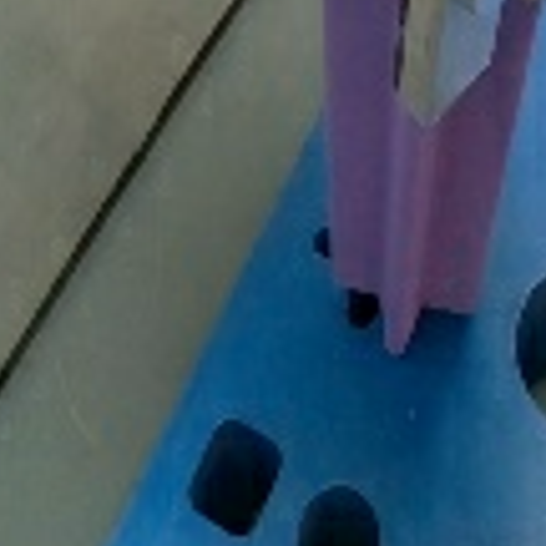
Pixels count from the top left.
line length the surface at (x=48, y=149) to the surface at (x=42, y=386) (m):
0.073
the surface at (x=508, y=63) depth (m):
0.160
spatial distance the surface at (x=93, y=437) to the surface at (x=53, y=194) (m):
0.080
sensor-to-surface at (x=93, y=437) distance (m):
0.303
